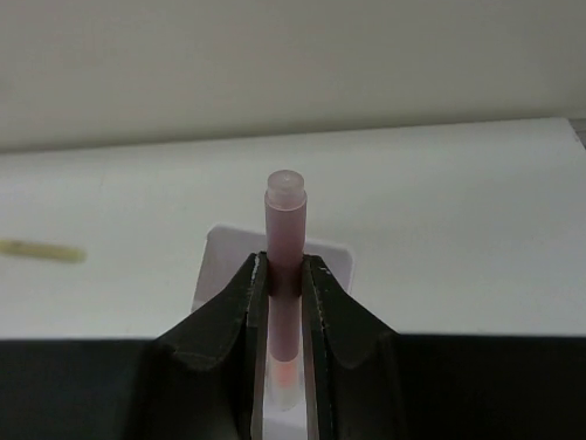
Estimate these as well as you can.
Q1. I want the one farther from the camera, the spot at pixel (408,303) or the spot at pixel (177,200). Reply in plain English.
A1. Comparing the spot at pixel (408,303) with the spot at pixel (177,200), the object at greater depth is the spot at pixel (177,200).

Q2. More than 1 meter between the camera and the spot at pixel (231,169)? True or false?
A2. False

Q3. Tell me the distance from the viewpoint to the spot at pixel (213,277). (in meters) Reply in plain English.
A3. The depth of the spot at pixel (213,277) is 0.307 meters.

